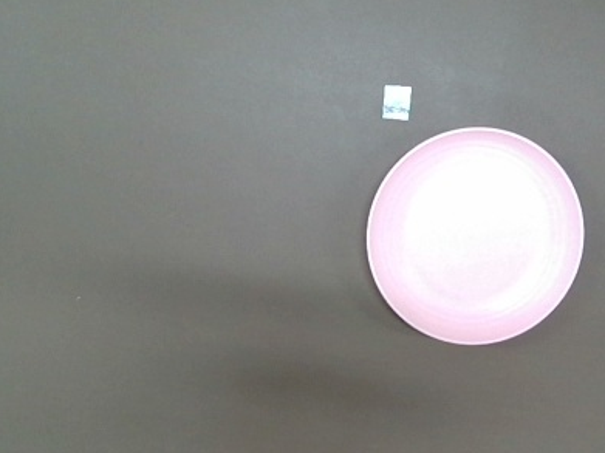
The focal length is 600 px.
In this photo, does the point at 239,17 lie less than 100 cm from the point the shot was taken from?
yes
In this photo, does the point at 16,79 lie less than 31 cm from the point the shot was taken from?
no
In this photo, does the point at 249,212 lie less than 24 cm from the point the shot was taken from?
no
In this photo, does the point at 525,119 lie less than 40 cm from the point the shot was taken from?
no
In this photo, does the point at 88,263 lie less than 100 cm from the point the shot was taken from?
yes
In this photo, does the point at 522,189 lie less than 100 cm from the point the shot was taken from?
yes
